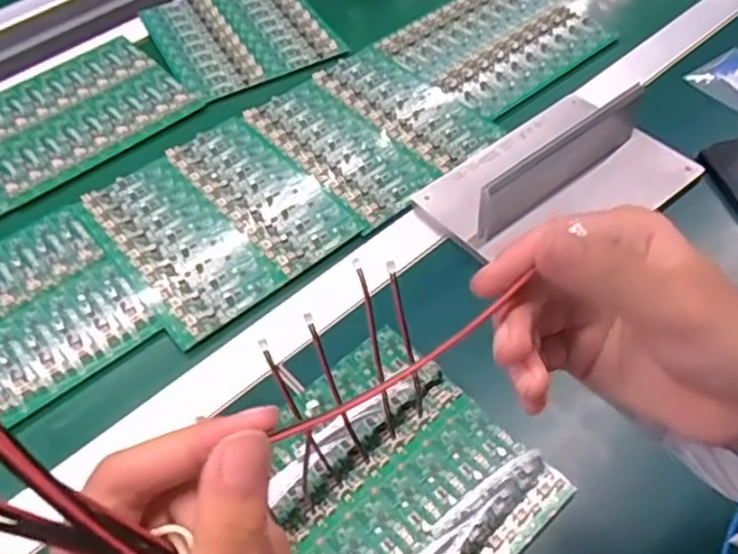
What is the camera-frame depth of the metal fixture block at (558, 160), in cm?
53.7
